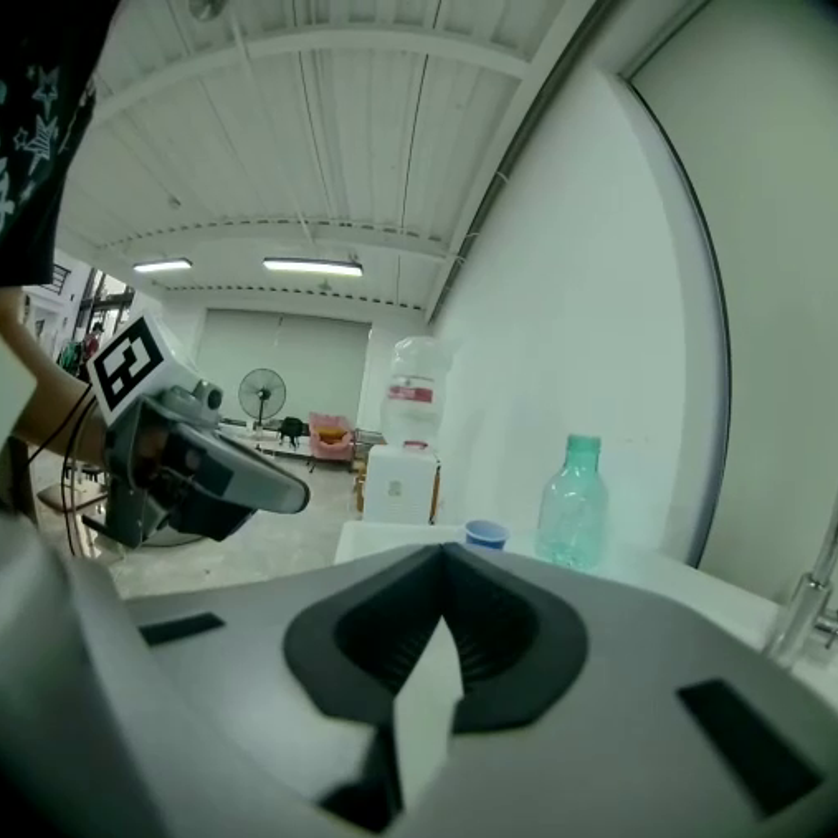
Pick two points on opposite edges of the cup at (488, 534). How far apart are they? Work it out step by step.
True size ≈ 6.5 cm
Edges: (465, 530), (506, 538)
Apparent size = √((506 - 465)² + (538 - 530)²) = 42 px
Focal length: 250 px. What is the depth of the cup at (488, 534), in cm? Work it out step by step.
Depth = focal length × true size / apparent size = 250 × 6.5 / 42 = 38.7 cm
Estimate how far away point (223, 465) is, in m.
0.133
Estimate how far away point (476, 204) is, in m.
1.622
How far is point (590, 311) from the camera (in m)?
0.585
